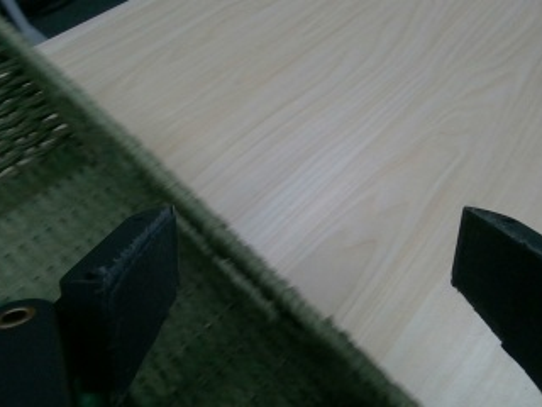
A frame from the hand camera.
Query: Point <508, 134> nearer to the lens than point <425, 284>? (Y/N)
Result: N.
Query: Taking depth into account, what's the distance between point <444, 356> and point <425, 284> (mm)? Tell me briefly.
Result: ~45 millimeters
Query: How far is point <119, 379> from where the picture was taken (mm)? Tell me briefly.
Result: Roughly 67 millimeters from the viewpoint.
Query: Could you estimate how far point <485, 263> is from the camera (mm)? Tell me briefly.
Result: Its depth is about 82 millimeters.
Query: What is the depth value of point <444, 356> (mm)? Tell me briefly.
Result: 216 millimeters or so.
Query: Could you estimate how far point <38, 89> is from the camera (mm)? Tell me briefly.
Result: It's 248 millimeters away.
